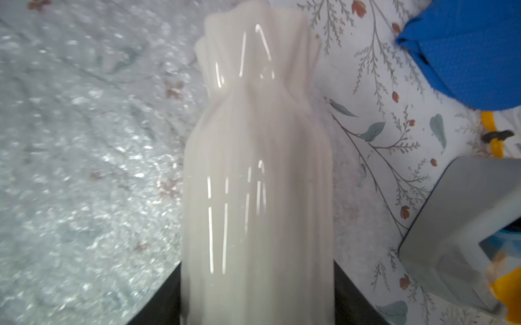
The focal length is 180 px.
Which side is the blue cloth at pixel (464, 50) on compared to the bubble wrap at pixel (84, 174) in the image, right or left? right
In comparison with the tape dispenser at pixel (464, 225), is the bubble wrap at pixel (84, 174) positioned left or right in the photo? left
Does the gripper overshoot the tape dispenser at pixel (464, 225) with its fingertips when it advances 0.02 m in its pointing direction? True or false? false
